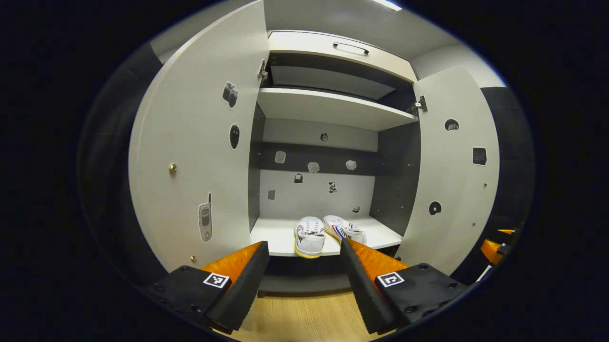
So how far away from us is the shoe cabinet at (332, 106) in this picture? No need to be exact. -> From where the picture was taken, the shoe cabinet at (332, 106) is about 42 centimetres away.
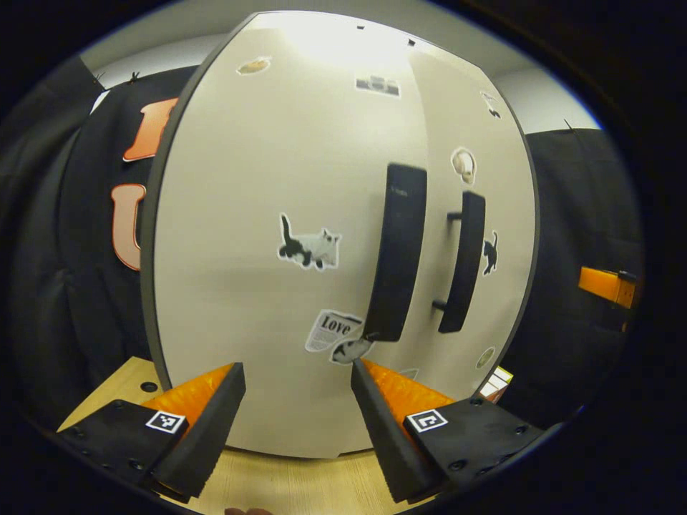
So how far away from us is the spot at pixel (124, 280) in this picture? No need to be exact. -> From where the picture was taken, the spot at pixel (124, 280) is about 50 centimetres away.
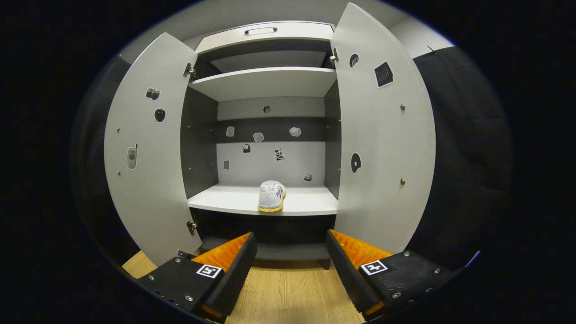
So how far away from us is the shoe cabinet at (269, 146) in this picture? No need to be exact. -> From where the picture was taken, the shoe cabinet at (269, 146) is about 64 centimetres away.
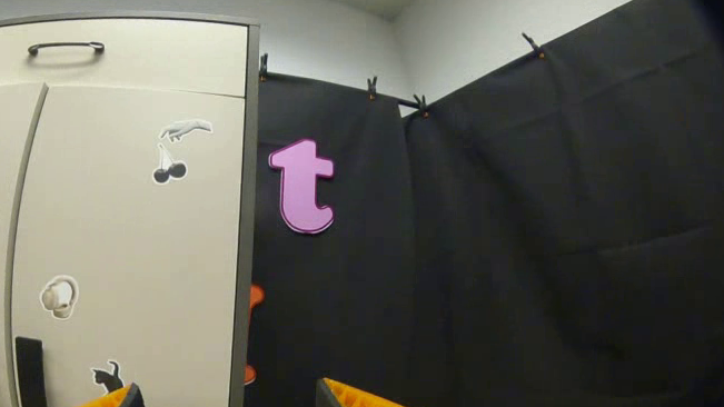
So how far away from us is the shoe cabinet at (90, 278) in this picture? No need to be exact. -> From where the picture was taken, the shoe cabinet at (90, 278) is about 26 centimetres away.
